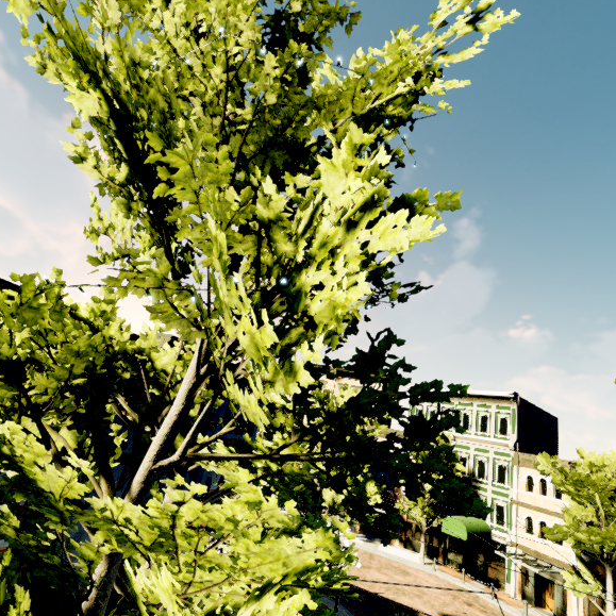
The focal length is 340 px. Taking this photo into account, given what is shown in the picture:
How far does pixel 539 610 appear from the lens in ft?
71.7

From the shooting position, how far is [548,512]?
23.1m

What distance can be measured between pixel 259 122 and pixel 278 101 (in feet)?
1.28

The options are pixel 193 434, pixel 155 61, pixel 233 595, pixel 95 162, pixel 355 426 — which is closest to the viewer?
pixel 233 595

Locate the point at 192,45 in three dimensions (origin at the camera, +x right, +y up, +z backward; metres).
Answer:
(-1.64, 3.70, -4.96)

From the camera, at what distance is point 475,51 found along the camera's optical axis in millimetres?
6389

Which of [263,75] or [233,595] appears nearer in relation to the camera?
[233,595]

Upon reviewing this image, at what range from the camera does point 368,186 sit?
306 cm

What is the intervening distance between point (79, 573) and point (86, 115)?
5.44m

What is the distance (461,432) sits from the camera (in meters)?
3.53

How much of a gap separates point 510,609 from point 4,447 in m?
29.8

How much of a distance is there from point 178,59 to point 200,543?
592 centimetres

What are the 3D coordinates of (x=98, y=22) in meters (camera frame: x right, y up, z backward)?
(-2.76, 3.75, -4.65)

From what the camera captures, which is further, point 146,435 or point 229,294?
point 146,435

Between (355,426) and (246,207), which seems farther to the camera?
(355,426)

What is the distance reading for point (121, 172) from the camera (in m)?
4.80

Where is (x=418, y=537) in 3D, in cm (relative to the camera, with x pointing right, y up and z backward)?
(973, -2023, -2913)

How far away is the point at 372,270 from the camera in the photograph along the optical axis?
142 inches

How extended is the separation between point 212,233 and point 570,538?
25.4 m

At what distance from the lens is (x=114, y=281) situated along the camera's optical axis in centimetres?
335

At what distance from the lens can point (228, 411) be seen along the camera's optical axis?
46.6 feet

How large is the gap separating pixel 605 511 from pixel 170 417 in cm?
2344

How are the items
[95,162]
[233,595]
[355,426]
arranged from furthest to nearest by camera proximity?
[355,426] > [95,162] > [233,595]
